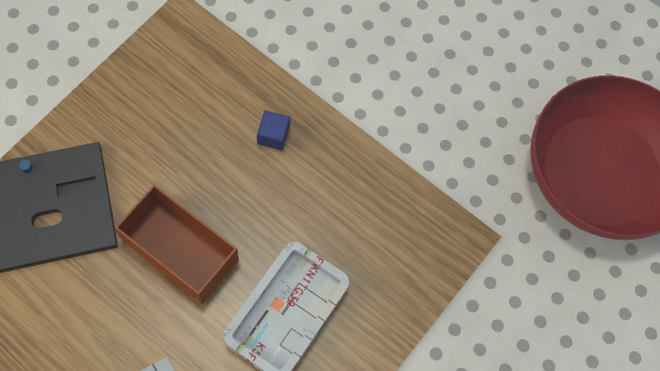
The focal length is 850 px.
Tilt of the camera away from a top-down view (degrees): 20°
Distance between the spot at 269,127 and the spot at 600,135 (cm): 31.2 cm
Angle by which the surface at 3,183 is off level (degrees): 0°
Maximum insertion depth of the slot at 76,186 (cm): 0.6 cm
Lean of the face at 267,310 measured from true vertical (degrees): 90°
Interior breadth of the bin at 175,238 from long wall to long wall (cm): 4.7 cm
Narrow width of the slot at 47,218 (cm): 1.5 cm
